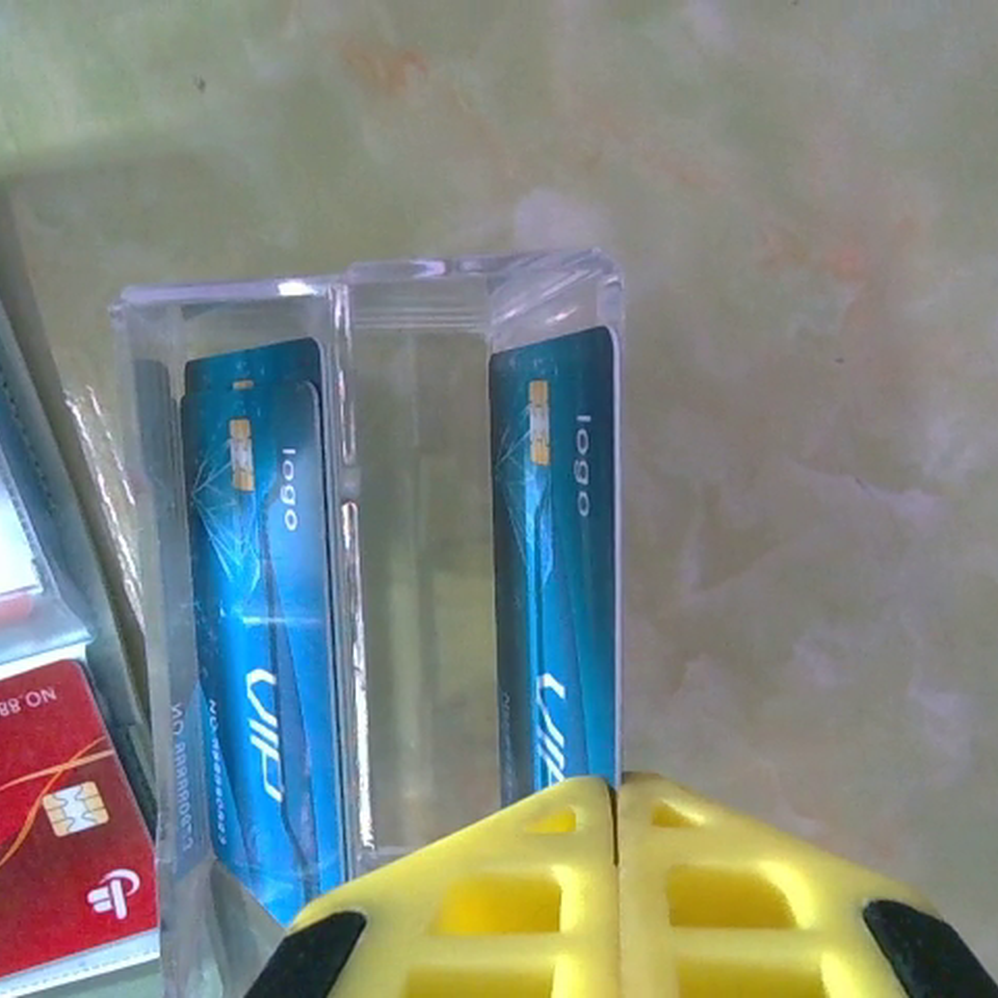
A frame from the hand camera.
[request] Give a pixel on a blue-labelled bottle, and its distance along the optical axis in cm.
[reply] blue-labelled bottle not found
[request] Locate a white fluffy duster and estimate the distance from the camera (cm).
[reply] not in this picture
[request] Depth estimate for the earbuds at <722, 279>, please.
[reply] no earbuds in this image
[request] At which pixel can you see any credit cards, and how far away, in cm?
[reply] <260, 624>, 14 centimeters
